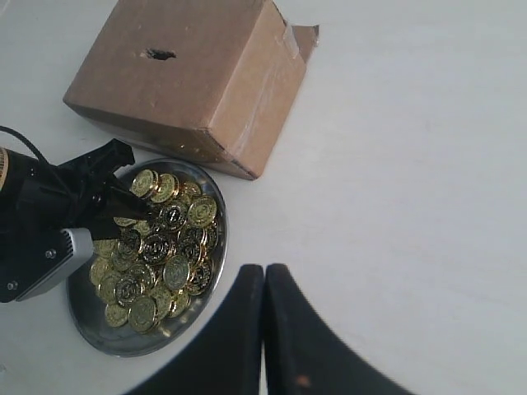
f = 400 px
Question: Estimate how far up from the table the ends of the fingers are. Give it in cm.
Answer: 23.3 centimetres

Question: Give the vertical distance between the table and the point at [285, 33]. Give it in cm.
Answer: 6.7 centimetres

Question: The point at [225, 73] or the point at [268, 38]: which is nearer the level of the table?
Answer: the point at [268, 38]

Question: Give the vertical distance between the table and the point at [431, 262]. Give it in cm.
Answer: 0.0 centimetres

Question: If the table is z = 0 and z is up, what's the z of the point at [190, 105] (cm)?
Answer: 11.1 centimetres

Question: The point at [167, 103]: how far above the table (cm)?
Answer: 11.0 centimetres

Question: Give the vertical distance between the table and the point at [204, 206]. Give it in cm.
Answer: 1.9 centimetres

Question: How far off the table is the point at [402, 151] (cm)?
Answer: 0.0 centimetres

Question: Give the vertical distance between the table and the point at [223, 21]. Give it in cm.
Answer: 11.0 centimetres

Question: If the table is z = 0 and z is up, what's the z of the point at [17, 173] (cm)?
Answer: 18.5 centimetres

